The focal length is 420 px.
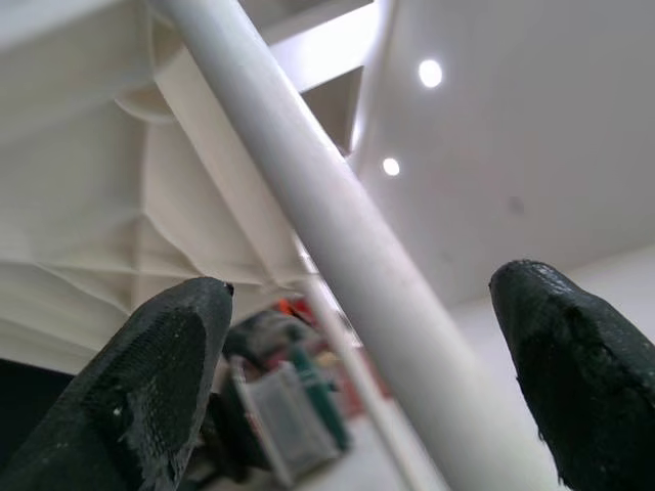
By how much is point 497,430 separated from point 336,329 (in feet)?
1.599

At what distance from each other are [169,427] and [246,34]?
0.567ft

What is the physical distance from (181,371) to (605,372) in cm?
6.9

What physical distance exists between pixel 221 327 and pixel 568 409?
0.226 ft

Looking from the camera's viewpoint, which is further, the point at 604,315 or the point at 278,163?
the point at 278,163

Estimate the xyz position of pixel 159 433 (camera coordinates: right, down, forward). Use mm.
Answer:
(-27, 31, 66)

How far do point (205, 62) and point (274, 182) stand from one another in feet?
0.238

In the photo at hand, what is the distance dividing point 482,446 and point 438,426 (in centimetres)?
1.2

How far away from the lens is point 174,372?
0.232 ft

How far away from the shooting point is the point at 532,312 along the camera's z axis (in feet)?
0.267

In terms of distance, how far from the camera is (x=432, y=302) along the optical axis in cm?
13.4

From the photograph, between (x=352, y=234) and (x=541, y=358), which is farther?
(x=352, y=234)

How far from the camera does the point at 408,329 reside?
125 mm

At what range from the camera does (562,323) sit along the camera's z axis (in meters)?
0.072

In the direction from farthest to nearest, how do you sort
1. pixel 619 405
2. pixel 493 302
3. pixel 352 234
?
pixel 352 234 > pixel 493 302 > pixel 619 405

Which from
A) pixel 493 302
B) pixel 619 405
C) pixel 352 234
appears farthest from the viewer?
pixel 352 234

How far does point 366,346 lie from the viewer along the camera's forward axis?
0.430ft

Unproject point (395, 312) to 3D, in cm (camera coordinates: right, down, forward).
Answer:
(2.2, 2.2, 12.8)

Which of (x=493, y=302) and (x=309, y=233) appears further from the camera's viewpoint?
(x=309, y=233)

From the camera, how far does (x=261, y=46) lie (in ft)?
0.616

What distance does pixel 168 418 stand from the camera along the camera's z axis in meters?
0.069

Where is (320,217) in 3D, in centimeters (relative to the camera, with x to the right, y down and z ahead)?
(-0.2, -0.9, 14.5)

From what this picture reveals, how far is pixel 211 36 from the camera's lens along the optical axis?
186 mm
